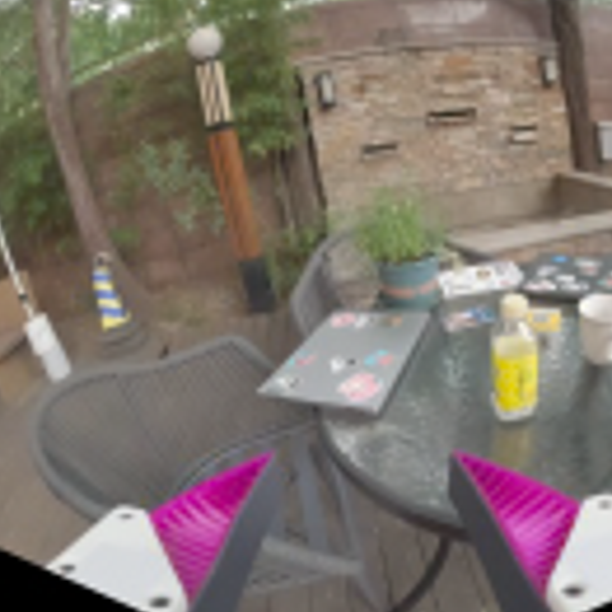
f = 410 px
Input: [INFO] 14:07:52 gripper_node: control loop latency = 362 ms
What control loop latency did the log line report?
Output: 362 ms
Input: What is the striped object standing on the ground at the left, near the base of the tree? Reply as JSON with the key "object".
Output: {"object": "traffic cone"}
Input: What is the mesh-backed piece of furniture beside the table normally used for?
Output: It is a chair, normally used for sitting on.
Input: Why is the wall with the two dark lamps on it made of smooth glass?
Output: It isn't glass; it looks like stone.
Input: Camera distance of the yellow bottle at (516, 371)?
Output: 1.5 ft or so.
